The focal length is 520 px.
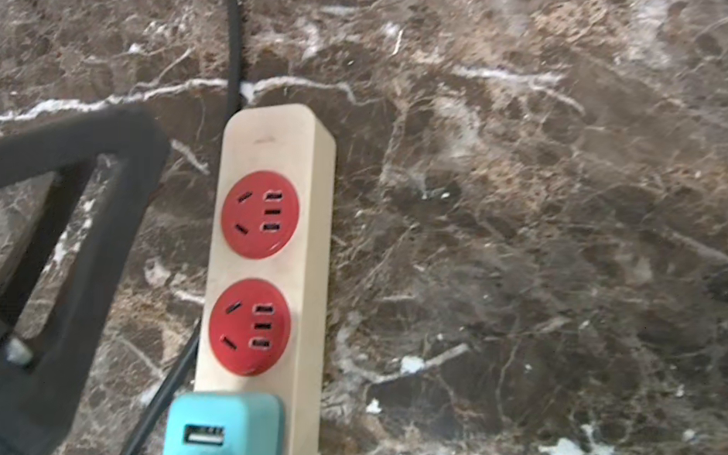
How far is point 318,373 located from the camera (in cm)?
22.1

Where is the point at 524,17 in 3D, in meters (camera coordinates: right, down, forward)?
(0.074, -0.091, 0.246)

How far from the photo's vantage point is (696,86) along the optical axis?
217 millimetres

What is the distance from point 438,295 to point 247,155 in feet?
0.335

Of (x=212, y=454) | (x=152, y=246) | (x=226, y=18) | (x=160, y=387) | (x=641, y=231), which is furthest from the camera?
(x=226, y=18)

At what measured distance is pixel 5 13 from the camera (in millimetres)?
353

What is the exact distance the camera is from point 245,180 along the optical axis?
0.226 m

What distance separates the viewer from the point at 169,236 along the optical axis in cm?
26.7

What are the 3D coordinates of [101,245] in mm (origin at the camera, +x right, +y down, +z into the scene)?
(-66, 4, 127)

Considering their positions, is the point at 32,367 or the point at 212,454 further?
the point at 212,454

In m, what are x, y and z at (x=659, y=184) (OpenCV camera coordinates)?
(0.116, -0.016, 0.211)

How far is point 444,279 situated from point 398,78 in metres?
0.096

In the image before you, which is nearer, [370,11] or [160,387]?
[160,387]

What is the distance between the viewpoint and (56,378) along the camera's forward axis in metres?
0.113

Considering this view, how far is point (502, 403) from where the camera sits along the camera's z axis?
0.673ft

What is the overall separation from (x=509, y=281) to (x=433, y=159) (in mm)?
61

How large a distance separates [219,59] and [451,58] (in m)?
0.130

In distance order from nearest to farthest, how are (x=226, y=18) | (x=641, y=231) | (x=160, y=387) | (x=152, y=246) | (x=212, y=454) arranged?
(x=212, y=454), (x=641, y=231), (x=160, y=387), (x=152, y=246), (x=226, y=18)

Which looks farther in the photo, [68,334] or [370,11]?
[370,11]

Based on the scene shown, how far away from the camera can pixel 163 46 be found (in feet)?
0.994

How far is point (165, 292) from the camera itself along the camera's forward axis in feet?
0.848

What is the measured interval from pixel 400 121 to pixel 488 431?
13.3 centimetres

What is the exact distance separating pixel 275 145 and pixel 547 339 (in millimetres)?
136
